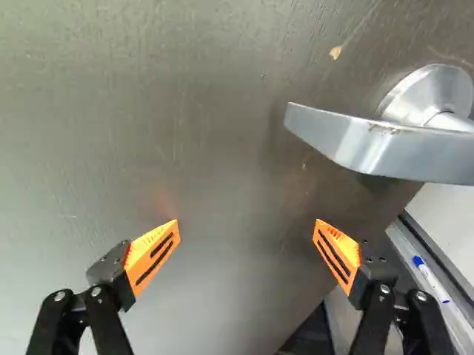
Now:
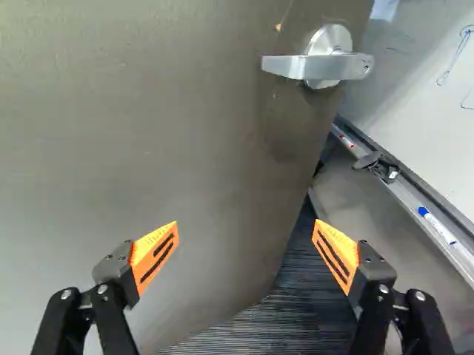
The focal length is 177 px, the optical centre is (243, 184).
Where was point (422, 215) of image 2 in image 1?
[416, 265]
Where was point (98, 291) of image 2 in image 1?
on the gripper
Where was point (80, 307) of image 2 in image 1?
on the gripper
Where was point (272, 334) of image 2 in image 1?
out of view
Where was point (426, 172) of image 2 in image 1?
[425, 220]
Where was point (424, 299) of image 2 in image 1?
on the gripper
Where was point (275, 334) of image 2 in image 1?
out of view
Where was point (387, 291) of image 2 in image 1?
on the gripper
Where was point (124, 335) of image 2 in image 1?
on the gripper
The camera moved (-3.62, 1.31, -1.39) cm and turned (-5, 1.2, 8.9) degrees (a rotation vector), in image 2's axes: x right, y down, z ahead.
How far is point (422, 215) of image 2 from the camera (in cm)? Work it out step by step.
Same point in image 1: (416, 265)
Lens distortion: too large to triangulate
Estimated depth ≈ 48.4 cm
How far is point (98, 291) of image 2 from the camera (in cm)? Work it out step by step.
Same point in image 1: it moves with the camera, so can't triangulate
Estimated depth ≈ 9.7 cm
